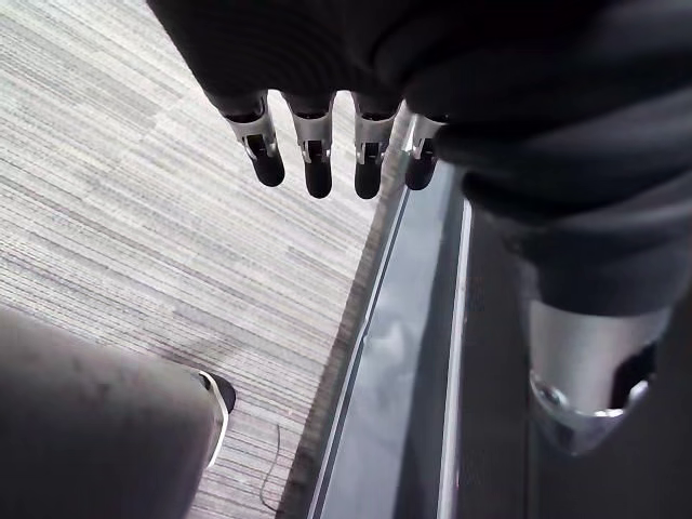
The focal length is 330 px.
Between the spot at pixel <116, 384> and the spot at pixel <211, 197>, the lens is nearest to the spot at pixel <116, 384>.
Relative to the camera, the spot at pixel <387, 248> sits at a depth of 54.5 centimeters.
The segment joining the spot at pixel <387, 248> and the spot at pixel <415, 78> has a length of 48.7 centimeters.
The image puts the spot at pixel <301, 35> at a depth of 7.3 centimeters.
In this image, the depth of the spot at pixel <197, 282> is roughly 50.8 centimeters.
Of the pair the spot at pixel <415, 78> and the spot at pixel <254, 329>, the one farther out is the spot at pixel <254, 329>.
